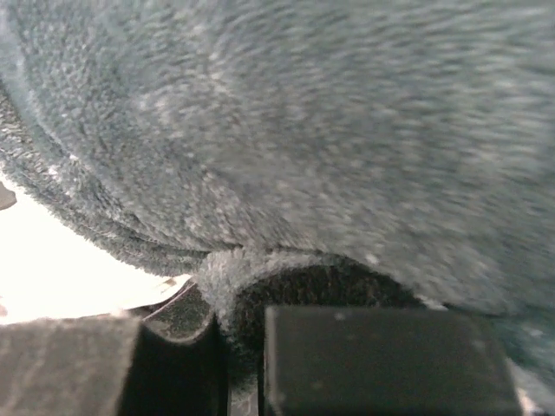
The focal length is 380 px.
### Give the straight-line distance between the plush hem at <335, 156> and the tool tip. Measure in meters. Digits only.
0.092

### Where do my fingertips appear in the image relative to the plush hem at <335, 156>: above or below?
below

